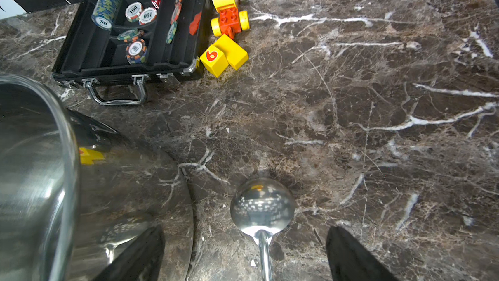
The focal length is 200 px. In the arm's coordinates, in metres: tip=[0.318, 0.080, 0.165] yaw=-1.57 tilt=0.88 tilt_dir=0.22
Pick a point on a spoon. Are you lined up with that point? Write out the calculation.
Spoon: pixel (263, 205)
Going straight down, the gripper lands at: (272, 220)
Gap right in the image ≈ -0.008 m
Gap up in the image ≈ 0.013 m
Image right, in the arm's axes = (cos(yaw), sin(yaw)) = (cos(-1.57), sin(-1.57)) = (0.001, -1.000)
Image up, in the arm's axes = (-sin(yaw), cos(yaw)) = (1.000, 0.001)
Move = gap right · image right + gap up · image up = -0.008 · (0.001, -1.000) + 0.013 · (1.000, 0.001) = (0.013, 0.008) m
Goal = tip + move = (0.318, 0.080) + (0.013, 0.008) = (0.331, 0.088) m
Distance to move = √(0.013² + 0.008²) = 0.015 m
Lined up (within 0.02 m)? 0.015 < 0.02, so yes
